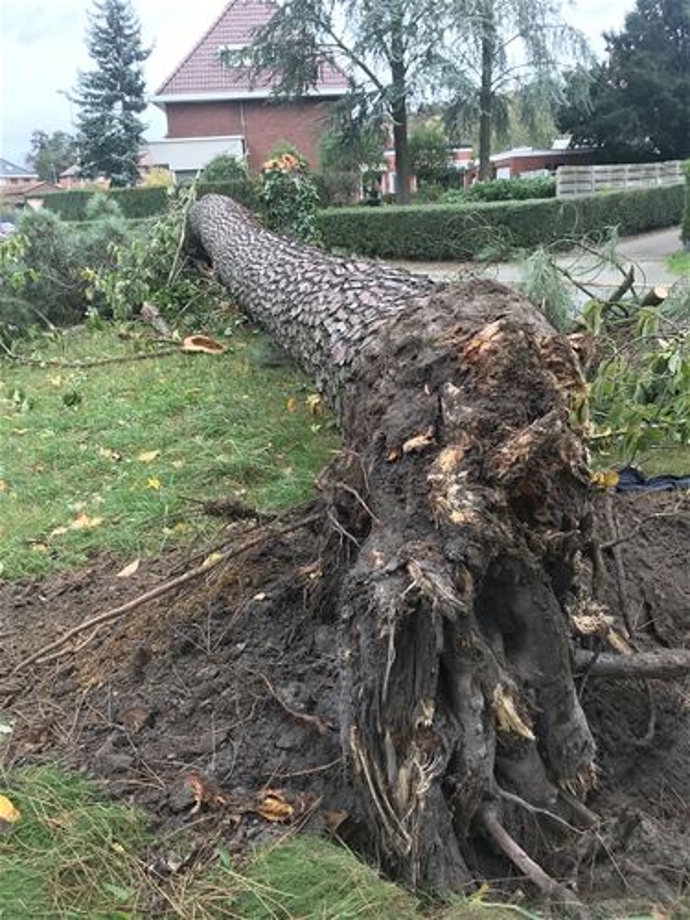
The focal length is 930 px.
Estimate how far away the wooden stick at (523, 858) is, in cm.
183.9
